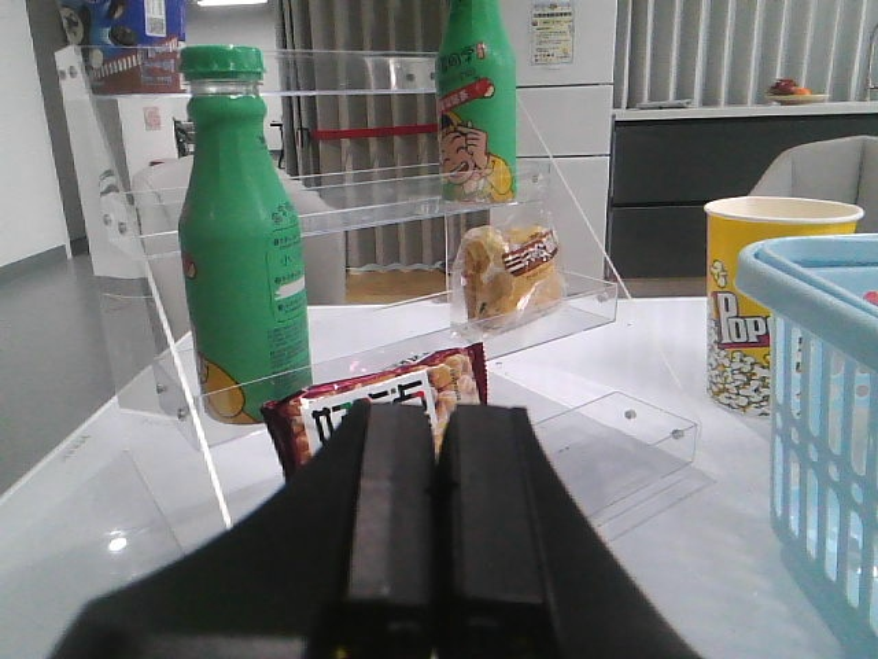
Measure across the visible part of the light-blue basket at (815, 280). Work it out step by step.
Physical size: about 20.1 cm
Opposite edges: (807, 238), (807, 589)
Size in pixels = 589 - 238 = 351 px
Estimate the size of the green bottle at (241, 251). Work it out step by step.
Physical size: about 20.0 cm
Opposite edges: (223, 46), (256, 422)
Size in pixels = sqrt((256 - 223)^2 + (422 - 46)^2) = 377 px
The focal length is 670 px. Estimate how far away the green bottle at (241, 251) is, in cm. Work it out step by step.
Distance from the camera = focal length * physical size / size in pixels = 670 * 20.0 / 377 = 35.5 cm
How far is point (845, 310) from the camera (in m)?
0.28
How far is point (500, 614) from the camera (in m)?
0.07
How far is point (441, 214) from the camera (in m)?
0.52
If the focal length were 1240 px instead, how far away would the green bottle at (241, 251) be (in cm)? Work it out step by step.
Distance from the camera = focal length * physical size / size in pixels = 1240 * 20.0 / 377 = 65.8 cm
